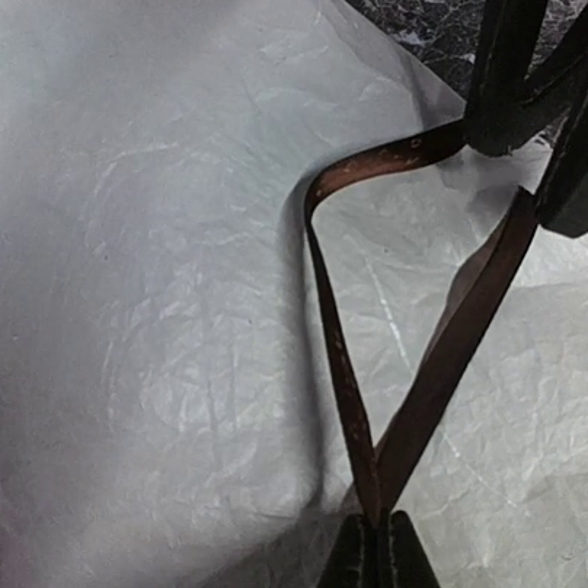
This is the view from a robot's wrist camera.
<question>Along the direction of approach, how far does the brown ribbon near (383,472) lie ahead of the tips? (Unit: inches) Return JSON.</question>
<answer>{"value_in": 0.5}</answer>
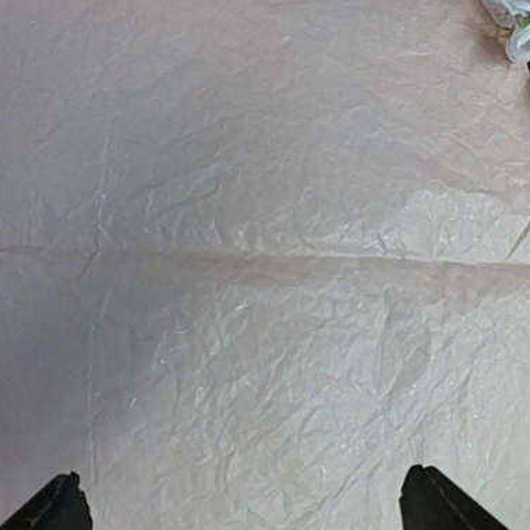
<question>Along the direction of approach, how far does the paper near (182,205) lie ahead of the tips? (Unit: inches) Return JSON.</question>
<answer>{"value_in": 6.7}</answer>
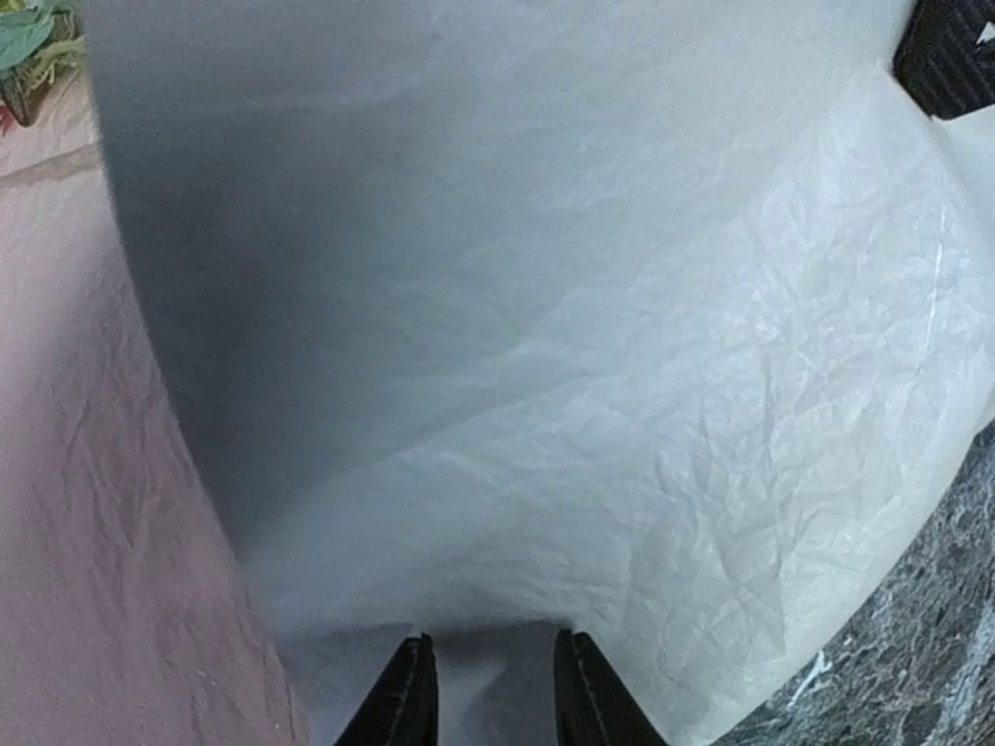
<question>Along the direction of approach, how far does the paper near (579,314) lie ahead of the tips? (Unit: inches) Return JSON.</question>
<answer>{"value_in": 1.2}</answer>
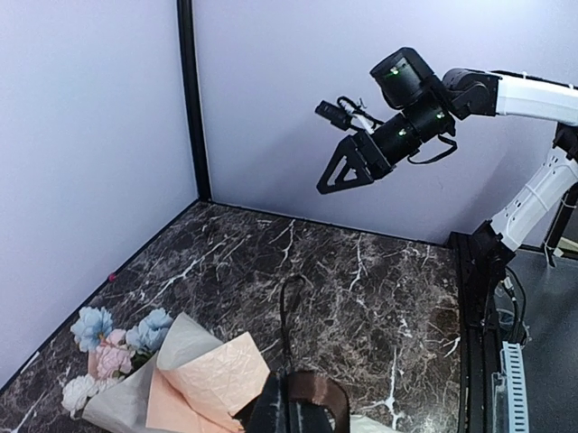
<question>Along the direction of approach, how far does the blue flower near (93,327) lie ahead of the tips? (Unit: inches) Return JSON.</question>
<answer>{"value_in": 7.8}</answer>
